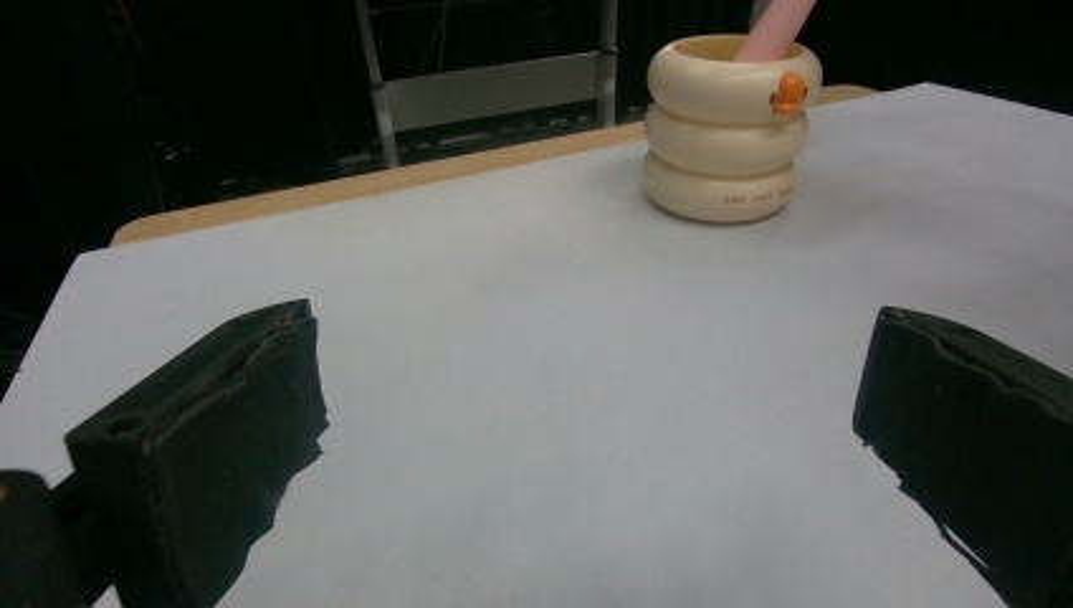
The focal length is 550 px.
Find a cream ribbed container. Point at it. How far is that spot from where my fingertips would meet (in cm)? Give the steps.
Where the fingertips would meet: pixel (586, 336), depth ≈ 11.2 cm
Cream ribbed container: pixel (725, 120), depth ≈ 31.2 cm
Ahead = object depth − fingertip depth = 31.2 − 11.2 = 20.0 cm
Right of the fingertips ≈ 9.9 cm
Down from the fingertips ≈ -11.2 cm
Straight-line distance = √(ahead² + right² + down²) = √(20.0² + 9.9² + (-11.2)²) = 25.0 cm
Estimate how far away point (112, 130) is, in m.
1.012
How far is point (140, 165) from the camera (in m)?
1.069
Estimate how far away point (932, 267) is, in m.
0.307
